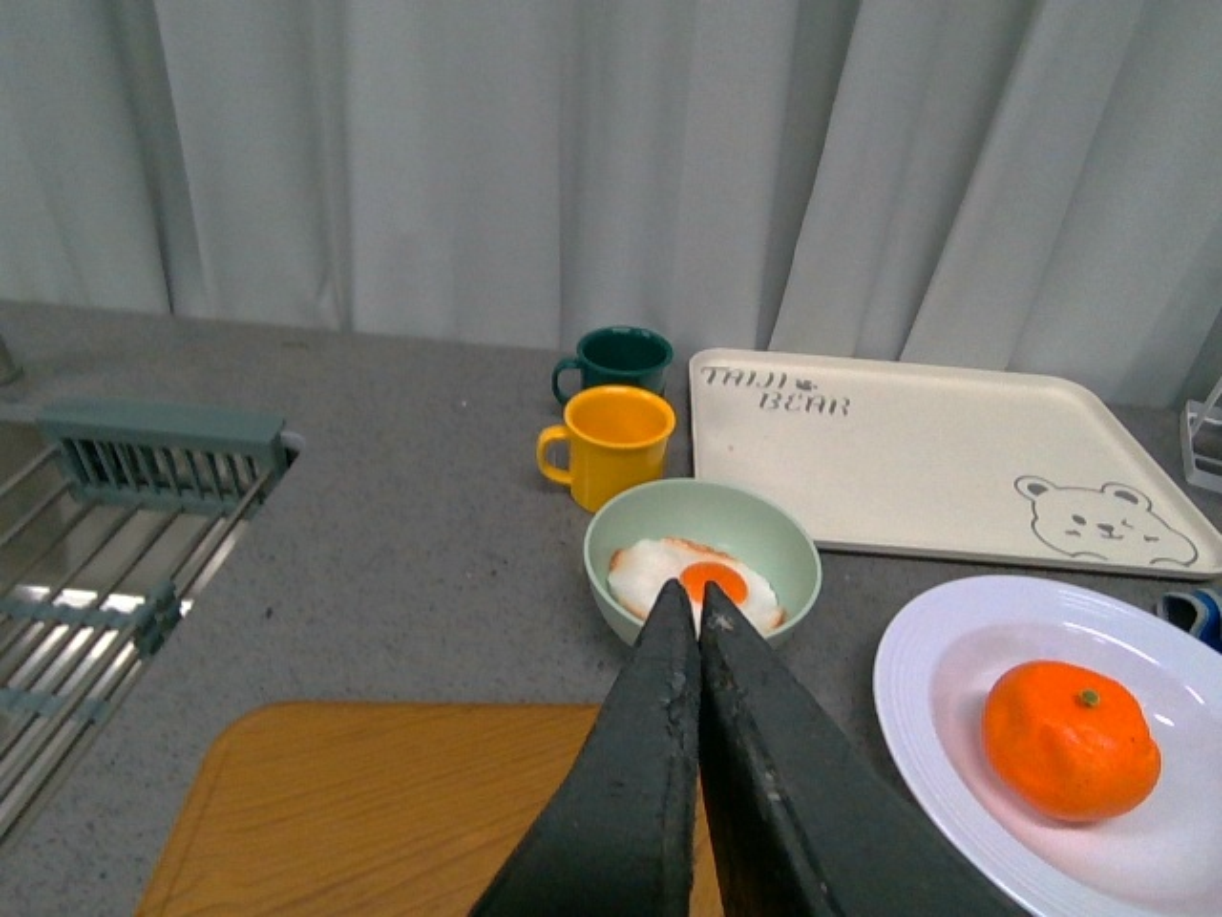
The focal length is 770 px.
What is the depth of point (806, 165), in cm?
63.6
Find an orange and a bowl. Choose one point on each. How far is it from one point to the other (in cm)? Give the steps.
Orange: pixel (1072, 744), depth ≈ 34.4 cm
Bowl: pixel (722, 516), depth ≈ 48.5 cm
Difference in the image plane ≈ 16.8 cm
Depth difference = 48.5 - 34.4 = 14.1 cm
Total distance = sqrt(difference in the image plane^2 + depth difference^2) = sqrt(16.8^2 + 14.1^2) = 21.9 cm
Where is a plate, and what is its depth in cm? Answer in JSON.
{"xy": [1148, 860], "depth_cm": 34.8}
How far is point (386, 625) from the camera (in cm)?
45.0
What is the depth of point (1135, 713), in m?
0.354
